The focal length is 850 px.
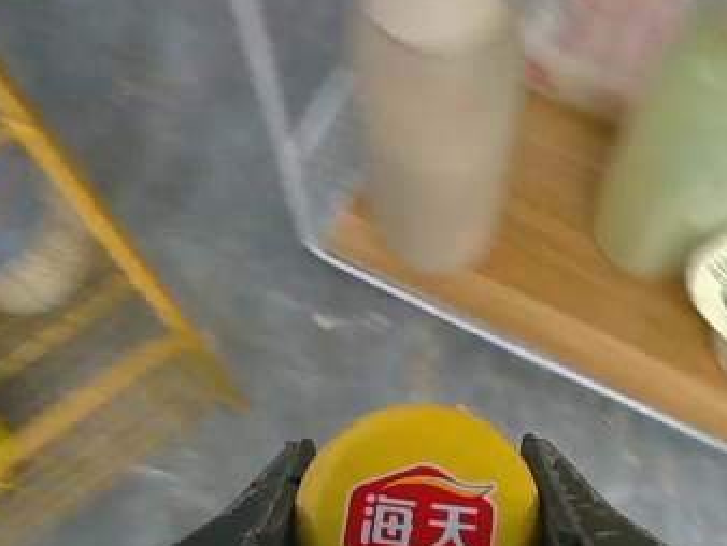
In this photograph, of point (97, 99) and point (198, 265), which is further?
point (97, 99)

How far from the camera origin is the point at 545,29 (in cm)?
39.5

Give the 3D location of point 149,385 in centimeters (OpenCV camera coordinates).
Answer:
(-9.7, 5.2, 39.1)

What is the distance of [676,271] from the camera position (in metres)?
0.371

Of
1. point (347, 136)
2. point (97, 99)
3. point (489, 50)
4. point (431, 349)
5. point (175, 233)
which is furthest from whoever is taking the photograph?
point (97, 99)

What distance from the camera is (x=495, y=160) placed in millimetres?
314

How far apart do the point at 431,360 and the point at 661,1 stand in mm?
203

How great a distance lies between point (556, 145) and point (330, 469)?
0.322 meters

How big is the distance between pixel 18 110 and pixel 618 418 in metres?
0.266

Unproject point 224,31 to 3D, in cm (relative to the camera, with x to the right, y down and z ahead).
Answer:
(-7.2, -12.6, 46.5)

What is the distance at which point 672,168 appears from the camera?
12.22 inches

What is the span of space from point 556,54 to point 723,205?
0.385ft

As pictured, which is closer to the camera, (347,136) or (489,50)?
(489,50)

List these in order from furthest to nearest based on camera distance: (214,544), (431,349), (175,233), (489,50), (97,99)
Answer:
(97,99) > (175,233) > (431,349) > (489,50) > (214,544)

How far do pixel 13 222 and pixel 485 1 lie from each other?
185 mm

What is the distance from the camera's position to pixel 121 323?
39.8cm

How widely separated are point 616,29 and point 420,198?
14.8cm

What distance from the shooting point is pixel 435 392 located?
38.0 cm

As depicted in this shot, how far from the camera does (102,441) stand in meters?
0.382

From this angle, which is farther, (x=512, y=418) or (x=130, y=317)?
(x=130, y=317)

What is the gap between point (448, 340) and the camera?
0.389m

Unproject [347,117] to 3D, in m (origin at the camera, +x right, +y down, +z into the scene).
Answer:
(-0.006, -0.063, 0.353)

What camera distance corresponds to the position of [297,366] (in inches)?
15.34
